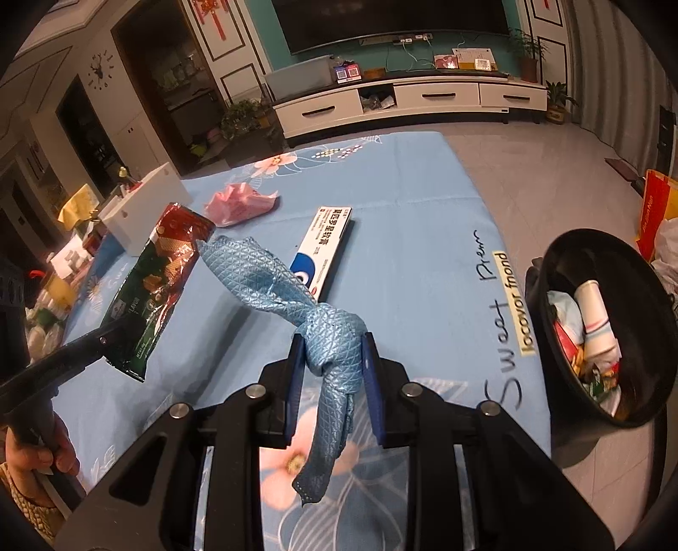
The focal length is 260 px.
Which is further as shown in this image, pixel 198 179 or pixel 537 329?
pixel 198 179

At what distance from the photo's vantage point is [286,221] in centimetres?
35.0

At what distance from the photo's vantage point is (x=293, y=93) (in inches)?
60.14

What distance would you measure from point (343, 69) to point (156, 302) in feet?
6.07

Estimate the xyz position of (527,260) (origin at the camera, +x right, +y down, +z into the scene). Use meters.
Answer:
(0.612, -0.050, 0.667)

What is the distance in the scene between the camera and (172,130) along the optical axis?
83.60 inches

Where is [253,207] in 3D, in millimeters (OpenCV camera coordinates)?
(-121, -101, 361)

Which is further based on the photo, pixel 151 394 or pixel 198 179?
pixel 198 179

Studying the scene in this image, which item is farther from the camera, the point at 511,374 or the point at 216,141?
the point at 216,141

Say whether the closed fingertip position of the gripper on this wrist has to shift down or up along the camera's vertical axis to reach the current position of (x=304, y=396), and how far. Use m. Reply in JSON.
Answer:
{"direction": "down", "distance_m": 0.058}

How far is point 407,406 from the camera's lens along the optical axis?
0.07 meters

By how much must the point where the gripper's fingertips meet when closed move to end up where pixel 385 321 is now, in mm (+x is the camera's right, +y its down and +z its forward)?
(40, 1, 84)

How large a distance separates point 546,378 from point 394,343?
135 millimetres

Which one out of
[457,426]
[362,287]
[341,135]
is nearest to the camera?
[457,426]

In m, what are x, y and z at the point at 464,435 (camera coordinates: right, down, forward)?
(0.039, 0.049, 0.061)

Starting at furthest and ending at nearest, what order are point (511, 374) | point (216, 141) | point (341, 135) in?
1. point (216, 141)
2. point (341, 135)
3. point (511, 374)

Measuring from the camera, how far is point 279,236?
13.07 inches

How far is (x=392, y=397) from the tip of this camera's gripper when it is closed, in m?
0.06

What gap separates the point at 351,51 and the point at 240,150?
1110 mm

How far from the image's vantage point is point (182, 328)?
10.67 inches

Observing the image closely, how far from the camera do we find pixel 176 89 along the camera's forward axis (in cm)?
268.0

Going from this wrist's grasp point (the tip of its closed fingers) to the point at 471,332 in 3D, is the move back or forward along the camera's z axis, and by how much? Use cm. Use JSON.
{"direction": "forward", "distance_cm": 5.3}

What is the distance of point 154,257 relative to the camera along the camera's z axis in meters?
0.17

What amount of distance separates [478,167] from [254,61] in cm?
180.0

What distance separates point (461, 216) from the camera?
0.27 metres

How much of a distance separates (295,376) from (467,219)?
0.26 m

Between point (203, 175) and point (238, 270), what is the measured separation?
2.56 meters
